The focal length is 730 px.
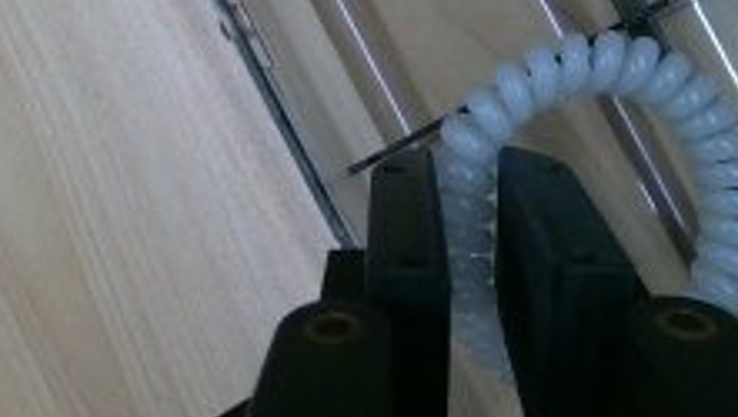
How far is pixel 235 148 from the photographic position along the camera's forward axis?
16.3 centimetres

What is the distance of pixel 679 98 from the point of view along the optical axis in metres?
0.100

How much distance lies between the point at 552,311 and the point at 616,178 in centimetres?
8.4

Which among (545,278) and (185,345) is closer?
(545,278)

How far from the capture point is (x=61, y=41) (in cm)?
16.8

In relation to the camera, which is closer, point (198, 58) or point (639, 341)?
point (639, 341)

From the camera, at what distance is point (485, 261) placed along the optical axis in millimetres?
107

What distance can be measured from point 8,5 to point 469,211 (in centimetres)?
12.7

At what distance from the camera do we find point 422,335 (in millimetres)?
76

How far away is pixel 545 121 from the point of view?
15.0 cm

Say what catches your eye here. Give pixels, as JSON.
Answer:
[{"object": "pale spiral hair tie", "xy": [632, 81]}]

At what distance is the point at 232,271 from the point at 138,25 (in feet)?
0.196

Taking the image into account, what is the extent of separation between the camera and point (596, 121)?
0.486ft

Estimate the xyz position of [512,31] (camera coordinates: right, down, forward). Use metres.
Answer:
(0.030, -0.037, 0.149)

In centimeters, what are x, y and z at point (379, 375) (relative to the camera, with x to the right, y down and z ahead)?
(0.1, 1.4, 6.4)

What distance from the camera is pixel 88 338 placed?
0.176 metres

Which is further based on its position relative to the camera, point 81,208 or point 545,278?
point 81,208

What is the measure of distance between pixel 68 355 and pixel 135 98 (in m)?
0.063
